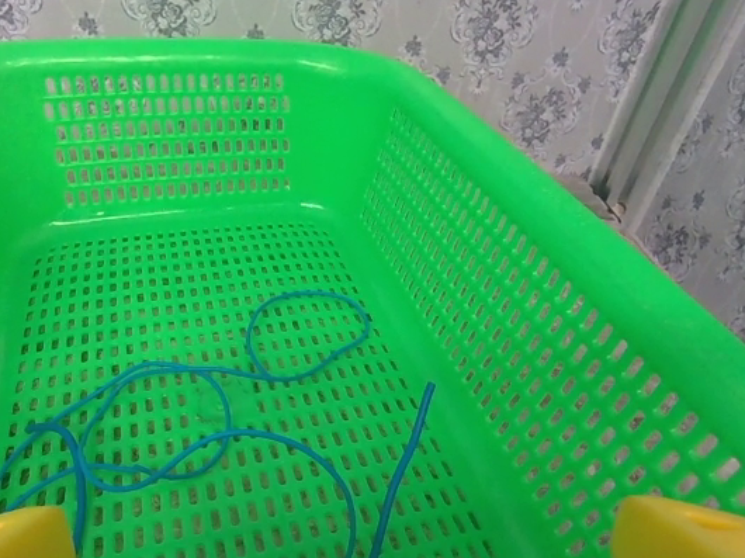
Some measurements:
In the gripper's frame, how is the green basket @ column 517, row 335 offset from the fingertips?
right: 0.069 meters, down: 0.023 meters, forward: 0.119 meters
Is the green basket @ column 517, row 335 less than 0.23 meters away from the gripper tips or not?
yes
